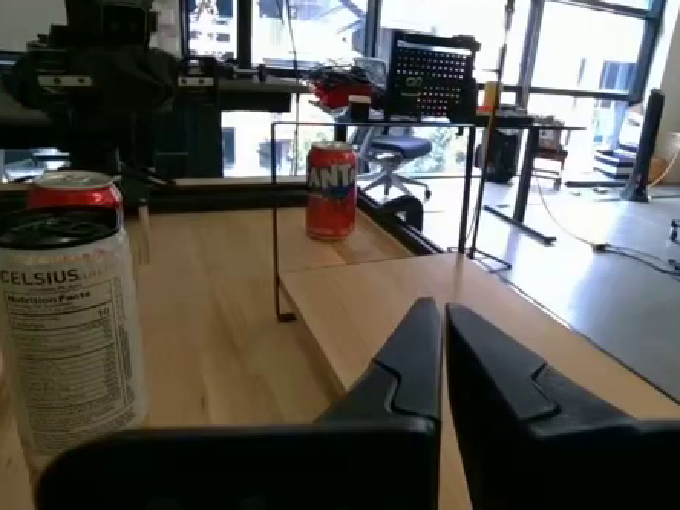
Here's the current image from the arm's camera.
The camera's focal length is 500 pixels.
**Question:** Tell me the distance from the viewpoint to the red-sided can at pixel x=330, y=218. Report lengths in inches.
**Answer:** 25.1 in.

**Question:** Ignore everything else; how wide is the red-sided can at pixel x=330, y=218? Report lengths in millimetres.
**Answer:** 60 mm.

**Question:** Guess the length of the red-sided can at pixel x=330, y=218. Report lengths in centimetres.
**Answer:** 12.4 cm.

